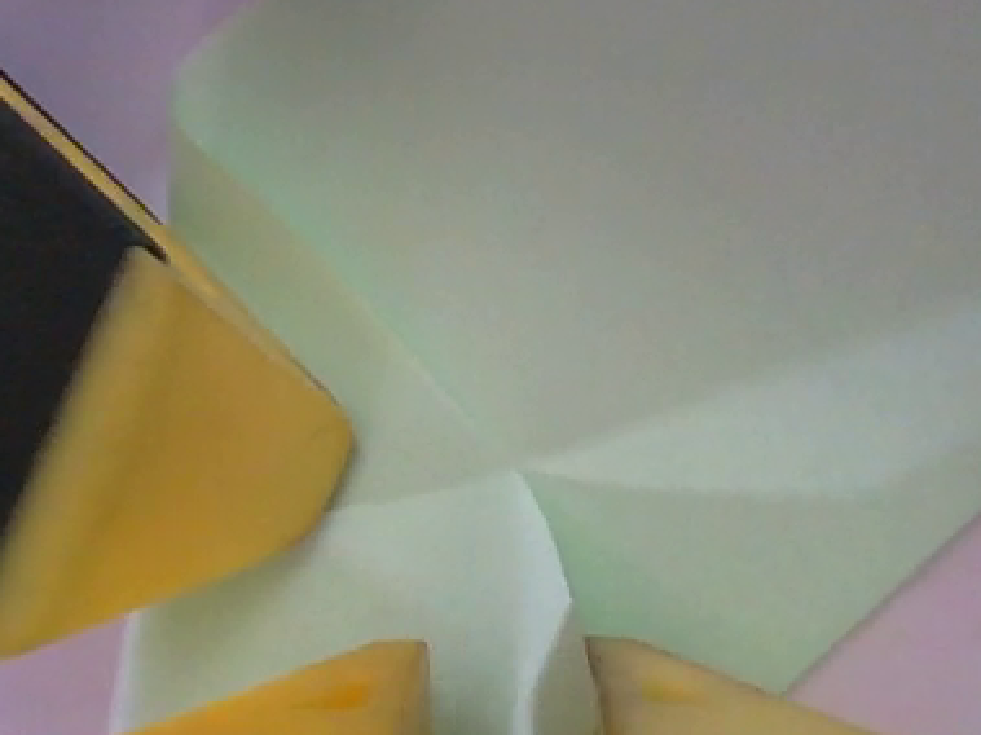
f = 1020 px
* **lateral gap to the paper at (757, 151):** 2.5 cm right
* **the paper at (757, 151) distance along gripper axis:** 3.0 cm
